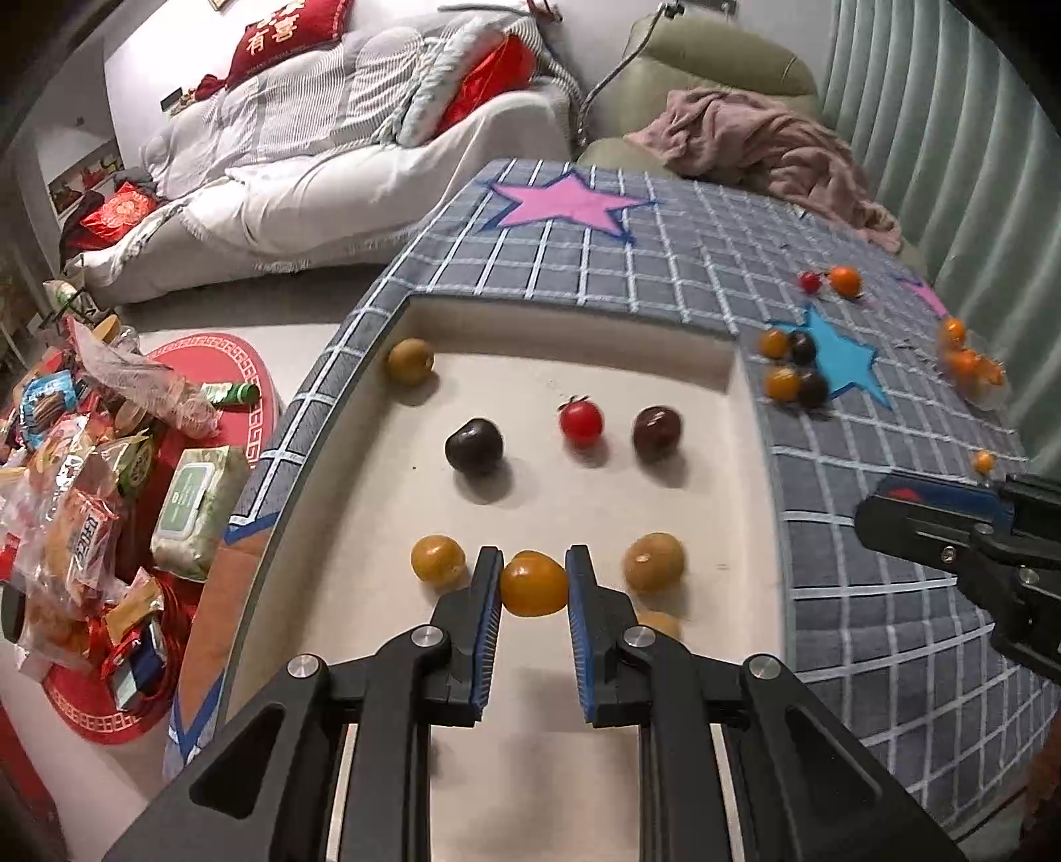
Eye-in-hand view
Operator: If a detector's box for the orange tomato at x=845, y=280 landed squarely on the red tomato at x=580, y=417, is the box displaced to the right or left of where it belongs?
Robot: Left
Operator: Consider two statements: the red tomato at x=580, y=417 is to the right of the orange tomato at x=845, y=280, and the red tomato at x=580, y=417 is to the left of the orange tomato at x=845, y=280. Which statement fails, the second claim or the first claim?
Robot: The first claim
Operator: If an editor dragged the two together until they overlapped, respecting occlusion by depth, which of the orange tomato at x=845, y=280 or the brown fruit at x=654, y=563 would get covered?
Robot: The orange tomato
